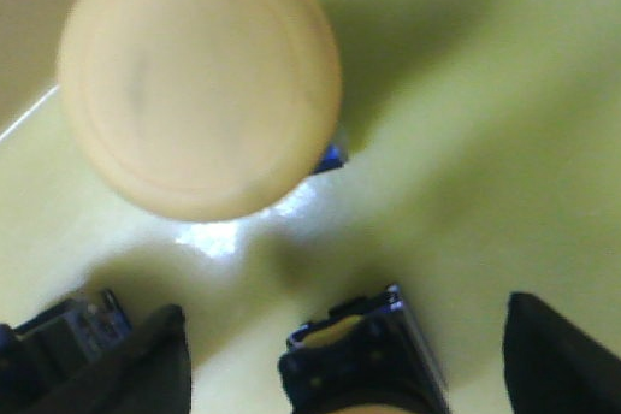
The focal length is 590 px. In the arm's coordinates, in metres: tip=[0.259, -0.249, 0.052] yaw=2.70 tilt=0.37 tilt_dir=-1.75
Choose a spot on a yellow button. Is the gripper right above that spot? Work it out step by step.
Yellow button: pixel (199, 64)
Going straight down, the gripper lands at: (352, 344)
Gap right in the image ≈ -0.016 m
Gap up in the image ≈ 0.050 m
Image right, in the arm's axes = (cos(yaw), sin(yaw)) = (cos(2.70), sin(2.70)) = (-0.904, 0.427)
Image up, in the arm's axes = (-sin(yaw), cos(yaw)) = (-0.427, -0.904)
Move = gap right × image right + gap up × image up = -0.016 × (-0.904, 0.427) + 0.050 × (-0.427, -0.904) = (-0.007, -0.052) m
Goal = tip + move = (0.259, -0.249) + (-0.007, -0.052) = (0.252, -0.301) m
Distance to move = √((-0.007)² + (-0.052)²) = 0.052 m
Lined up (within 0.02 m)? 0.052 ≥ 0.02, so no
